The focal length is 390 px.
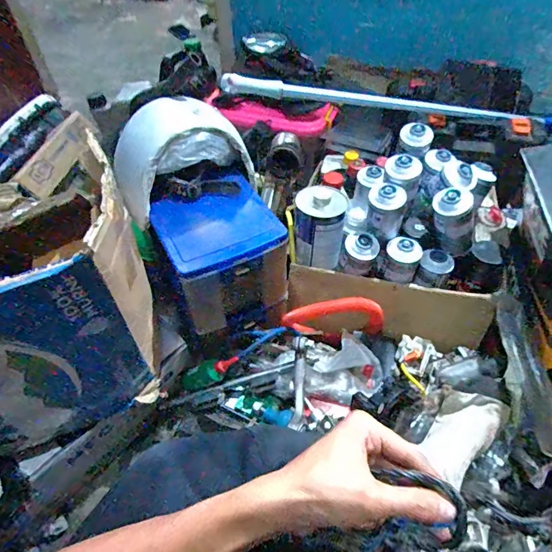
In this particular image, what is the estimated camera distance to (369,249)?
2.342ft

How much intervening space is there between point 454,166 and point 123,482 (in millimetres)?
776

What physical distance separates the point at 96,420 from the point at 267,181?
619 millimetres

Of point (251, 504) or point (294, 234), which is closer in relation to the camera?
point (251, 504)

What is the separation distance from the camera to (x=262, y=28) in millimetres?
1052

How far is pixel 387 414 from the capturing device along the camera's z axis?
27.08 inches

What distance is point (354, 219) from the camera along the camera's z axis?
796mm

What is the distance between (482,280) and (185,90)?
845mm

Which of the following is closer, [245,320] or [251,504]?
[251,504]

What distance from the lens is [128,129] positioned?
670mm

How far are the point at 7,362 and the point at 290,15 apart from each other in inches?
40.91

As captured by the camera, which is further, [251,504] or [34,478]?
[34,478]

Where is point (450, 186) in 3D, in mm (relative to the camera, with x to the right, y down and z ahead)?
(307, -158, 692)

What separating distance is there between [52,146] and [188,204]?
487 mm

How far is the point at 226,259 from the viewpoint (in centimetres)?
58.3

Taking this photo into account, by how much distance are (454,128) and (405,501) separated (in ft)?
2.914

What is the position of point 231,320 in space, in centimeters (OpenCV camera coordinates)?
(-7.9, 7.9, 69.3)

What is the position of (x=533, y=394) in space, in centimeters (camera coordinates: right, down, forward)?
(41.0, 18.8, 62.5)

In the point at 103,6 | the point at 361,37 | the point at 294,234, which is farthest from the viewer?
the point at 103,6

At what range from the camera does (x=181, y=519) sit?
0.951ft

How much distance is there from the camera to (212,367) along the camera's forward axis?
0.688 m

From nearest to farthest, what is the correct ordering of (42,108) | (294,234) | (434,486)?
1. (434,486)
2. (294,234)
3. (42,108)

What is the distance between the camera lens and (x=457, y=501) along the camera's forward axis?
266 mm
